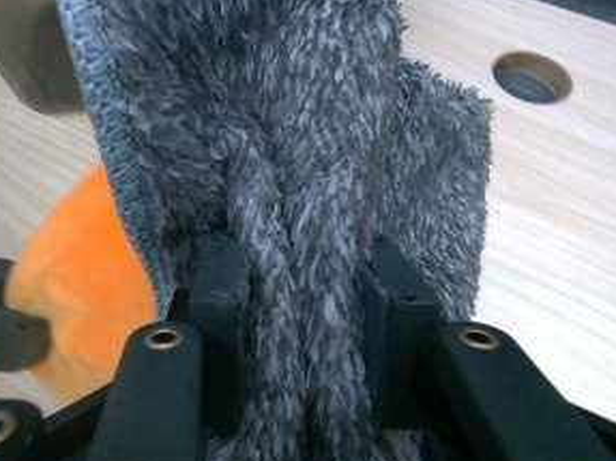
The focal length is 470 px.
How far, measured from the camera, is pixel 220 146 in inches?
3.64

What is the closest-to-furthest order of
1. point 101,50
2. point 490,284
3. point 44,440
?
point 44,440
point 101,50
point 490,284

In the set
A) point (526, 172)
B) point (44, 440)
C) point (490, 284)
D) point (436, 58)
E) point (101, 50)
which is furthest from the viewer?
point (436, 58)

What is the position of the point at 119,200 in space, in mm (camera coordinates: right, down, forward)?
(-36, -6, 86)

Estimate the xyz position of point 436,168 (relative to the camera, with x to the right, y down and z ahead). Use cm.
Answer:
(3.4, -1.7, 13.0)

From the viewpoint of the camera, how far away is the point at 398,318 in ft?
0.252

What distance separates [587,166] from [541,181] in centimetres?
3.1

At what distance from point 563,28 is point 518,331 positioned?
0.766 feet

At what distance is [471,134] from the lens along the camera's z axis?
134 mm

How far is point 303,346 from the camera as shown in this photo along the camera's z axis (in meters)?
0.085

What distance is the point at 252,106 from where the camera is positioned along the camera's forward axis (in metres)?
0.096

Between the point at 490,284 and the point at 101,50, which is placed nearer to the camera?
the point at 101,50

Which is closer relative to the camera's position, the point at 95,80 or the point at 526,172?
the point at 95,80

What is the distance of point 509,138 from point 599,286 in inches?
3.76

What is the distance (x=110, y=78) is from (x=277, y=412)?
66mm

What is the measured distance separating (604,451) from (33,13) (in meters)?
0.269

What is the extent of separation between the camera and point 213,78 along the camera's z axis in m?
0.092

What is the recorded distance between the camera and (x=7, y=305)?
0.432ft

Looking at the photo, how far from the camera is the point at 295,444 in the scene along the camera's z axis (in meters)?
0.080

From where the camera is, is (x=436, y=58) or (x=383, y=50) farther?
(x=436, y=58)

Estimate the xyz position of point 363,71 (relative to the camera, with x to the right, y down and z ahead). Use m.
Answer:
(0.011, -0.031, 0.094)

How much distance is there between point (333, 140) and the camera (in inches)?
3.65

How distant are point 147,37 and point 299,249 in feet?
0.156
